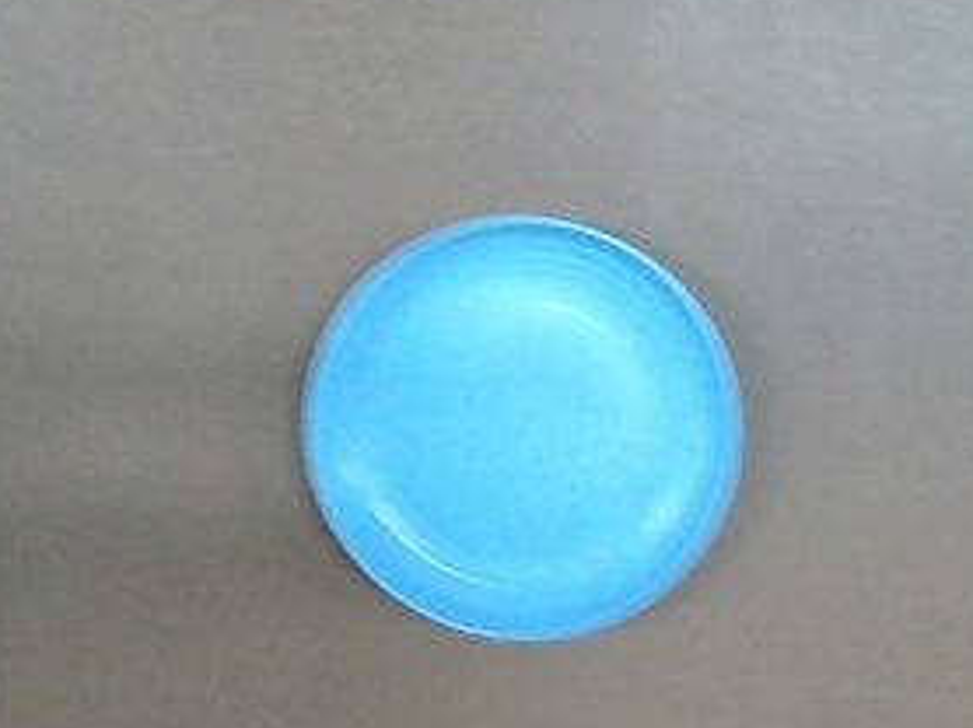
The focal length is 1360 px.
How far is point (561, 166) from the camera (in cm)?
63.0
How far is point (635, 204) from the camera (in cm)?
63.2
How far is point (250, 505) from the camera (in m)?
0.654
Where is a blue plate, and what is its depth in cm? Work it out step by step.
Location: (519, 383)
Opposite edges: (306, 428), (740, 428)
Apparent span = 740 - 306 = 434 px
True span ~ 20.0 cm
Distance from the camera = focal length * true span / apparent span = 1360 * 20.0 / 434 = 62.7 cm
